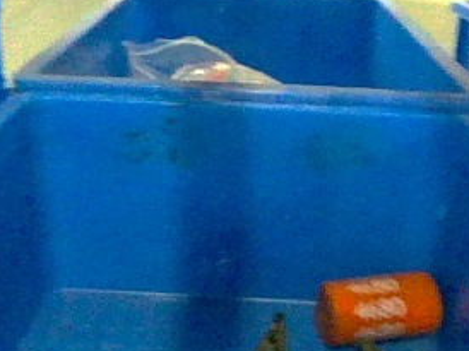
(1) Does the orange cap @ (380, 309) have a width larger than 10 cm? (yes/no)
Solution: No
(2) how long is the orange cap @ (380, 309)
Give it in cm.
Solution: 8.6 cm
(3) From the camera, how far is the orange cap @ (380, 309)? Give it in cm.
Solution: 46.6 cm
